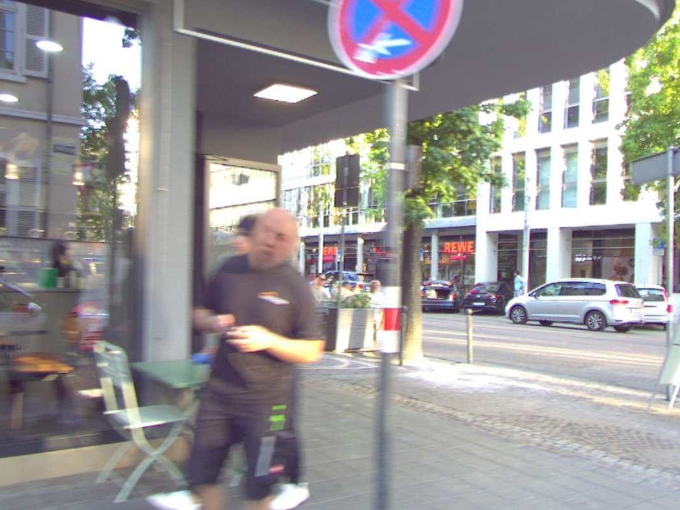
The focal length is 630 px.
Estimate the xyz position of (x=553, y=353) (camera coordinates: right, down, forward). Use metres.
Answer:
(4.36, 1.97, 13.56)

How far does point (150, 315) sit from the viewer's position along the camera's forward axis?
13.9 feet

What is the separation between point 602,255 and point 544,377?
24.8m

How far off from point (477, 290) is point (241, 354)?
2717 cm

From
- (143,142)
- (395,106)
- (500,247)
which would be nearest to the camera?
(395,106)

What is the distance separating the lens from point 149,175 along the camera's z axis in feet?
13.9

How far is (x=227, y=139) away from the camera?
7105mm

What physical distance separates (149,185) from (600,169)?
106 ft

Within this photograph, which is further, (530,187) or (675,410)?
(530,187)

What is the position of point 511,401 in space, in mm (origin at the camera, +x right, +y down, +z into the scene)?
(1979, 1655, 7610)

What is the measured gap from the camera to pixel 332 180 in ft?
39.9

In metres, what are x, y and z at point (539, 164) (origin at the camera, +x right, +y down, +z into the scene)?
(9.42, -4.12, 31.76)

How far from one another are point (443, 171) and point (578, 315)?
11.4 m

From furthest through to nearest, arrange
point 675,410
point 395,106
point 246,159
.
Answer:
1. point 675,410
2. point 246,159
3. point 395,106

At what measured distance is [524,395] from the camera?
8.07 m

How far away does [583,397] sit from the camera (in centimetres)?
816

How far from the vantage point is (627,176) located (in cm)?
958

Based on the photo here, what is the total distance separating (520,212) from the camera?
3189 cm

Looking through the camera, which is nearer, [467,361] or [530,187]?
[467,361]

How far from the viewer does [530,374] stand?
10.1 metres

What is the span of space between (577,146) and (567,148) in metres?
0.69

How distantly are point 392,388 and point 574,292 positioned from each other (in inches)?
604

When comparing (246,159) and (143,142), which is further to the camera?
(246,159)
